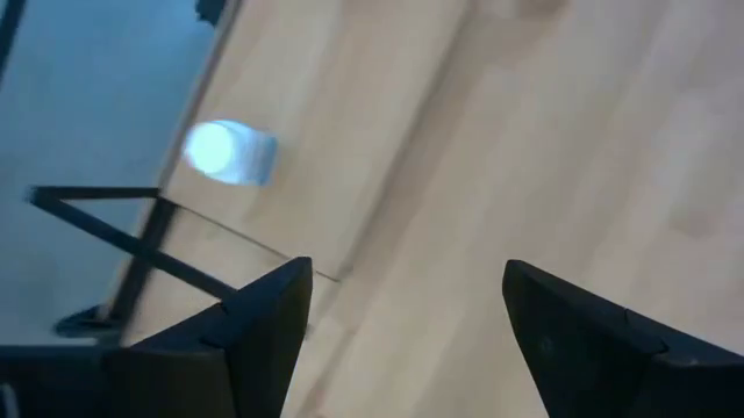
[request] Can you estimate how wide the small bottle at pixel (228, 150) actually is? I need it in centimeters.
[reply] I'd put it at 5.0 centimeters.
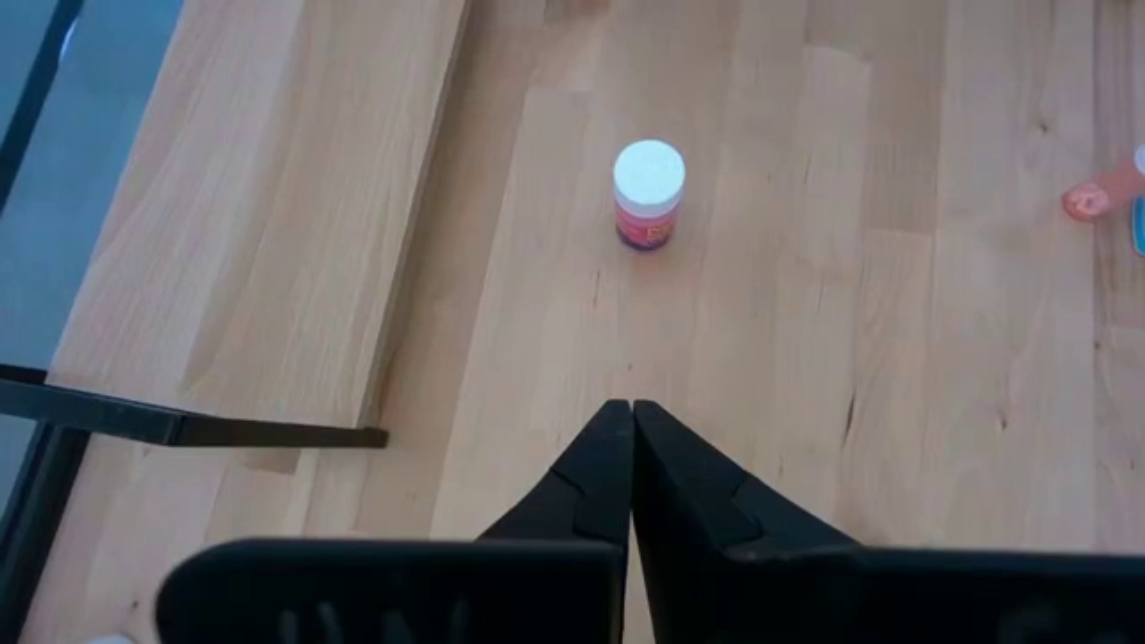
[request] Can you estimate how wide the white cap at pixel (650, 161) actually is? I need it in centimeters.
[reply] I'd put it at 3.8 centimeters.
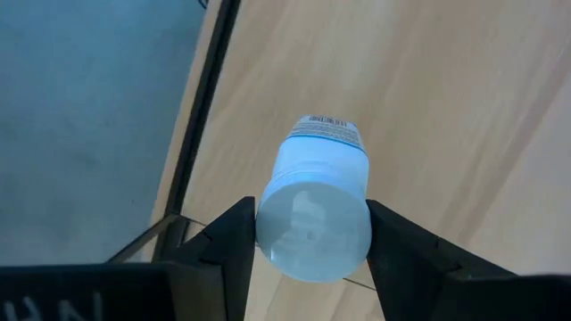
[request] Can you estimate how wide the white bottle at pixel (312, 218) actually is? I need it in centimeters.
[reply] I'd put it at 3.3 centimeters.
